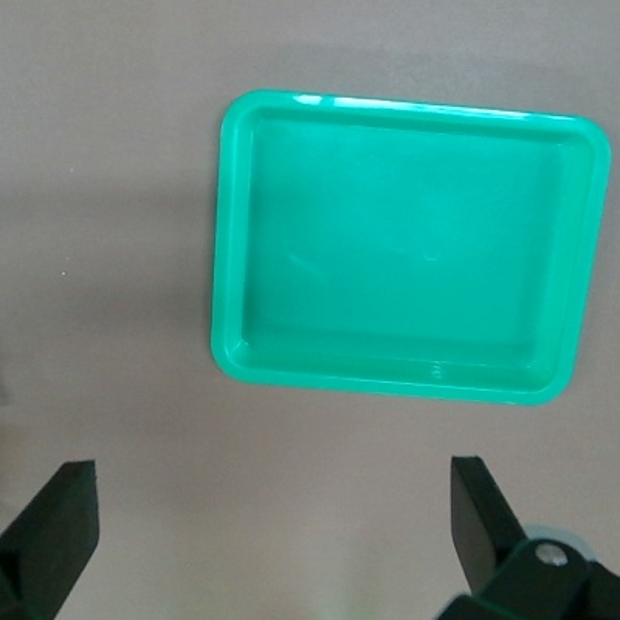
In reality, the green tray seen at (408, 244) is 33.3 cm wide.
